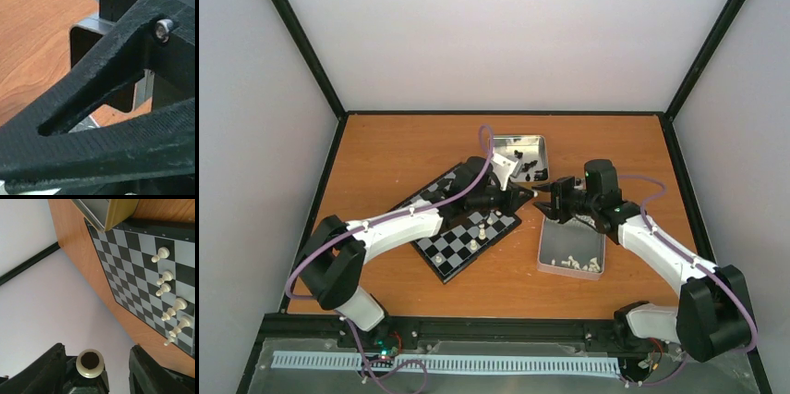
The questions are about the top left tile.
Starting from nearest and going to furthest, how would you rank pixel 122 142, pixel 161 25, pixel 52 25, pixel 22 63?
pixel 122 142, pixel 161 25, pixel 22 63, pixel 52 25

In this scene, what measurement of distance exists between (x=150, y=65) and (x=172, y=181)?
50 mm

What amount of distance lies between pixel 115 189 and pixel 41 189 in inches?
2.48

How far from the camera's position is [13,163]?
3.42 inches

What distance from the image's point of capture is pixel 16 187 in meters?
0.090

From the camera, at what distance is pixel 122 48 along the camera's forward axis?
111 millimetres

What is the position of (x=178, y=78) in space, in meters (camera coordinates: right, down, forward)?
(0.023, -0.006, 0.110)

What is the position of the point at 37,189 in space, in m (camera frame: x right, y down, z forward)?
(-0.015, 0.024, 0.091)

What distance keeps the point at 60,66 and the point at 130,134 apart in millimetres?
353

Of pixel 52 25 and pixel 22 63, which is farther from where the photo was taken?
pixel 52 25

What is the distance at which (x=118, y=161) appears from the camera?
86 millimetres

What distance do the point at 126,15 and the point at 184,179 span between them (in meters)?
0.069

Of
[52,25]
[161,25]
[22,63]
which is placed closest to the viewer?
[161,25]

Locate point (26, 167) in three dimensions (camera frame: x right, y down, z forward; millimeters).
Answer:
(-17, 17, 86)

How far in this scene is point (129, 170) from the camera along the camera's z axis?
88 millimetres

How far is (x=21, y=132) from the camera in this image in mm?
94

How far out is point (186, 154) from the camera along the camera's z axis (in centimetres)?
8.5

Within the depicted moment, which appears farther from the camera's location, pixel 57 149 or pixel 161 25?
pixel 161 25

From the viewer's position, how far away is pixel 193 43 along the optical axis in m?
0.101

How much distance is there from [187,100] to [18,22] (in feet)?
1.210

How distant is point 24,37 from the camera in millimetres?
417

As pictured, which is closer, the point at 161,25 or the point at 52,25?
the point at 161,25
